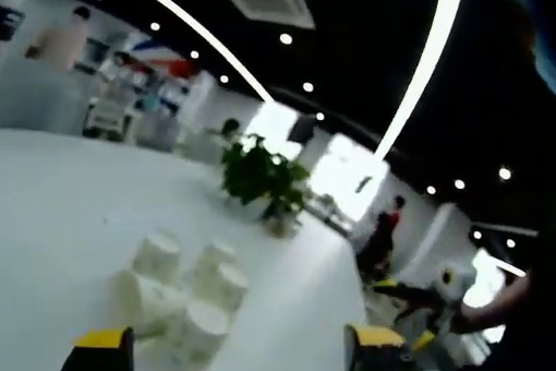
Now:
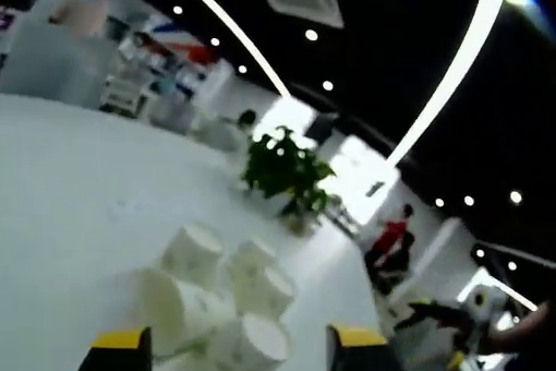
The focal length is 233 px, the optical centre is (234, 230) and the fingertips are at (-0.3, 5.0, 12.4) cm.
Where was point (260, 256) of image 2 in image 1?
[218, 255]
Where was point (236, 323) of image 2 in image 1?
[185, 307]
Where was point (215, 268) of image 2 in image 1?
[175, 267]
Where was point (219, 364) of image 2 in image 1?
[173, 341]
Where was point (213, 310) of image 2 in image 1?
[169, 298]
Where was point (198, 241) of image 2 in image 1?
[159, 245]
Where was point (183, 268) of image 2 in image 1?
[149, 268]
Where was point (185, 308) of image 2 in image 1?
[142, 297]
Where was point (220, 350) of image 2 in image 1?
[173, 329]
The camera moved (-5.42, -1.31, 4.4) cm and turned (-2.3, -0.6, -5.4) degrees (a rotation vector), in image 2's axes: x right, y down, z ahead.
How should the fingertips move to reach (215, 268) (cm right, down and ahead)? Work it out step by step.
In image 1: (175, 267)
Lens distortion: small
Without the rotation = (175, 267) rotated by (2.3, 0.6, 5.4) degrees = (175, 252)
Parallax in x = 175 − 215 = -40 px
Pixels from centre = 175 − 234 = -59 px
Depth = (focal length × move right − pixels from centre × move ahead) ÷ parallax = (233 × (-5.42) − (-59) × 4.4) ÷ (-40) = (-1262.86 − (-259.6)) ÷ (-40) = -1003.26 ÷ (-40) = 25.1 cm
Right of the camera = (x − centre x) × depth ÷ focal length = (215 − 234) × 25.1 ÷ 233 = -2.0 cm
Down from the camera = (y − centre y) × depth ÷ focal length = (268 − 230) × 25.1 ÷ 233 = 4.1 cm
From the fingertips = (right, down, depth) − fingertips = (-2.0, 4.1, 25.1) − (-0.3, 5.0, 12.4) = (-1.7, -0.9, 12.7) cm
Between the fingers? no
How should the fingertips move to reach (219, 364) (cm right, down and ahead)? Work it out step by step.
In image 1: (173, 341)
Lens distortion: too large to triangulate
Depth ≈ 16.1 cm
Right of the camera ≈ -1.2 cm
Down from the camera ≈ 10.5 cm
From the fingertips = (right, down, depth) − fingertips = (-1.2, 10.5, 16.1) − (-0.3, 5.0, 12.4) = (-0.9, 5.5, 3.7) cm
Between the fingers? no
